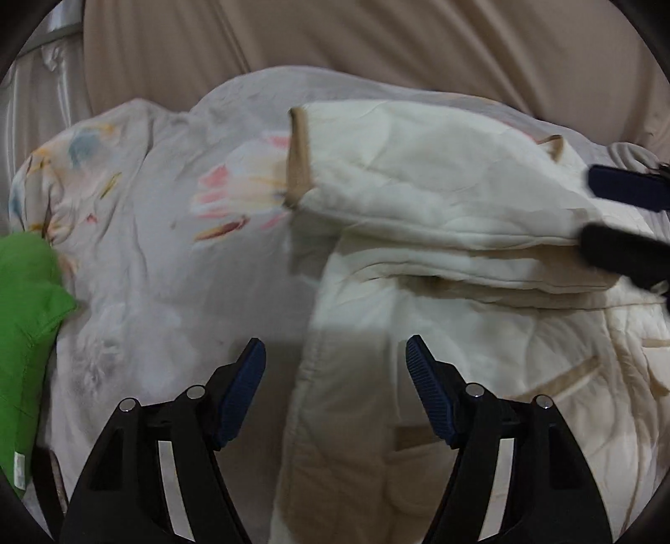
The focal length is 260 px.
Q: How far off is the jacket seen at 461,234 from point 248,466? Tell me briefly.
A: About 163 millimetres apart.
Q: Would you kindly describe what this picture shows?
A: A cream quilted jacket with tan trim lies partly folded on a pale, flower-patterned cloth, with a bright green cushion-like object at the left and black gripper fingers in the foreground.
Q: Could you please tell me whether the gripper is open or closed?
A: It is open.
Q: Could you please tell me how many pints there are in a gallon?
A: There are eight pints in a gallon.
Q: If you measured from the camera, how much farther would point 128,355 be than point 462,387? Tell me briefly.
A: The gap is 71 millimetres.
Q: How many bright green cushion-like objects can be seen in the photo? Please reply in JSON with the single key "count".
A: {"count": 1}
